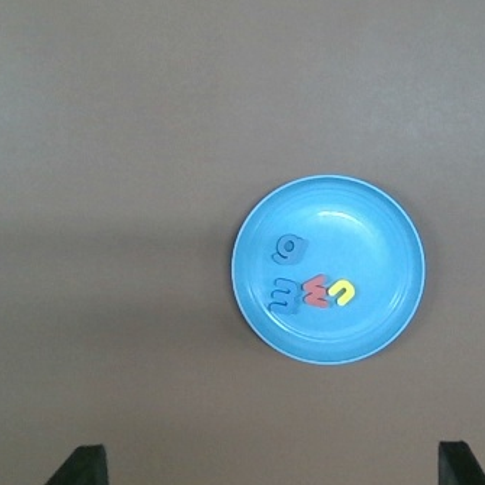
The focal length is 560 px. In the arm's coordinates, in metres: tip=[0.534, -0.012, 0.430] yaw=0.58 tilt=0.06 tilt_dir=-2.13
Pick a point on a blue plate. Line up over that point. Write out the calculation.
Blue plate: pixel (329, 252)
Where the gripper would land: (318, 247)
Gap right in the image ≈ 0.012 m
Gap up in the image ≈ -0.005 m
Image right, in the arm's axes = (cos(yaw), sin(yaw)) = (cos(0.58), sin(0.58)) = (0.836, 0.548)
Image up, in the arm's axes = (-sin(yaw), cos(yaw)) = (-0.548, 0.836)
Move = gap right · image right + gap up · image up = 0.012 · (0.836, 0.548) + (-0.005) · (-0.548, 0.836) = (0.013, 0.002) m
Target = tip + move = (0.534, -0.012) + (0.013, 0.002) = (0.547, -0.010) m
Distance to move = √(0.013² + 0.002²) = 0.013 m
Lined up before the move (within 0.02 m)? 0.013 < 0.02, so yes
